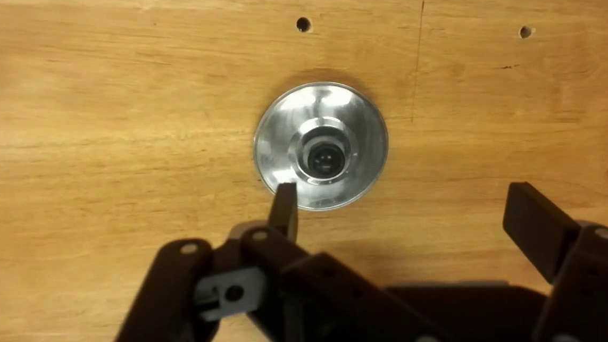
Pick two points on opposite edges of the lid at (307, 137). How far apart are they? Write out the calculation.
Physical size ≈ 9.3 cm
Endpoints: (264, 113), (378, 177)
Size in the image = √((378 − 264)² + (177 − 113)²) = 131 px
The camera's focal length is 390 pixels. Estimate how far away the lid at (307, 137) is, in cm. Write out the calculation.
Depth = focal length × physical size ÷ size in the image = 390 × 9.3 ÷ 131 = 27.7 cm
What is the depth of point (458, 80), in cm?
28.1
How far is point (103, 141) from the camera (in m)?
0.26
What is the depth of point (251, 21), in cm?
24.7
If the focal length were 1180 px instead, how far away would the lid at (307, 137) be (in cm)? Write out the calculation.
Depth = focal length × physical size ÷ size in the image = 1180 × 9.3 ÷ 131 = 83.8 cm
